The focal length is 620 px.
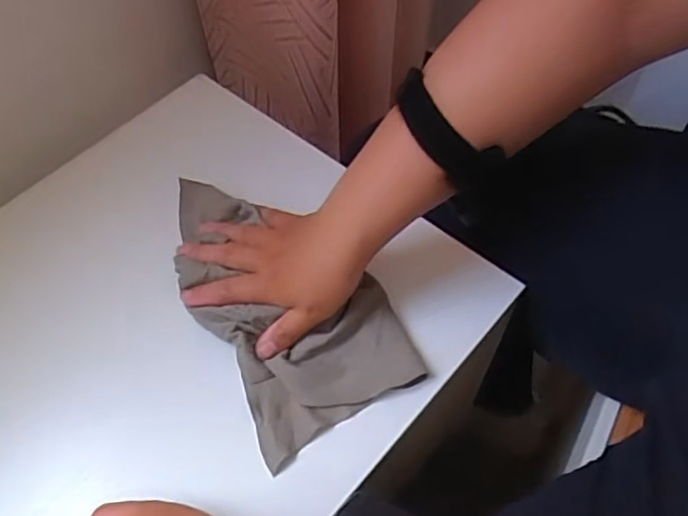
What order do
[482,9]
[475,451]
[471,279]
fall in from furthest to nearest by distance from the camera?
[475,451] > [471,279] > [482,9]

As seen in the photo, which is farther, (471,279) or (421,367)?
(471,279)

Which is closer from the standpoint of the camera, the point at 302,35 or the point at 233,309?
the point at 233,309

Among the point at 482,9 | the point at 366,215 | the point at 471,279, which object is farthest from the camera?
the point at 471,279

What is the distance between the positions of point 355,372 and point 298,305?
6.1cm

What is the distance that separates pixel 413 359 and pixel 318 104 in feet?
1.31

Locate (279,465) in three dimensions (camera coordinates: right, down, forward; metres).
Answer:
(-0.041, 0.133, 0.397)

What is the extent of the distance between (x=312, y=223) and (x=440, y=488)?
48.9 cm

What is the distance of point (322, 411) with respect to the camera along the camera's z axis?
41.6cm

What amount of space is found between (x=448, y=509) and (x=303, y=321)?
0.47 meters

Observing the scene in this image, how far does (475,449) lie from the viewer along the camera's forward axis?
2.562 feet

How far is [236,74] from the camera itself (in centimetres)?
76.6

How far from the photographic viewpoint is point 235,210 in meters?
0.49

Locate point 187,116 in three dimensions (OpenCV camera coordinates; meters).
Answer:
(-0.142, -0.128, 0.563)

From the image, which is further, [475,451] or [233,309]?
[475,451]

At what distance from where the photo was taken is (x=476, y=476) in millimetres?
786

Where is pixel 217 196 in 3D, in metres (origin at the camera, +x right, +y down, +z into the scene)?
(-0.104, -0.051, 0.513)

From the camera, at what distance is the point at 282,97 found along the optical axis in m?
0.76

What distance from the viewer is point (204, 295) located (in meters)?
0.45

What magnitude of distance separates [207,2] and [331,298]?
44.0cm

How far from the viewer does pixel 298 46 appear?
65.6 cm

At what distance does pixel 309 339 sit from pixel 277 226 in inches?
3.55

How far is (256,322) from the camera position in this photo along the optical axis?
436mm
